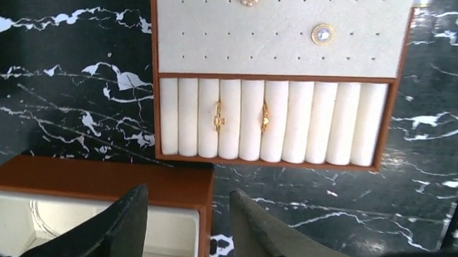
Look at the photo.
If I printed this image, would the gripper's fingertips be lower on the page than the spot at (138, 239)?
No.
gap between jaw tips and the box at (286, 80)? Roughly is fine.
Roughly 11cm.
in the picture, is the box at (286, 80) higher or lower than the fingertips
Higher.
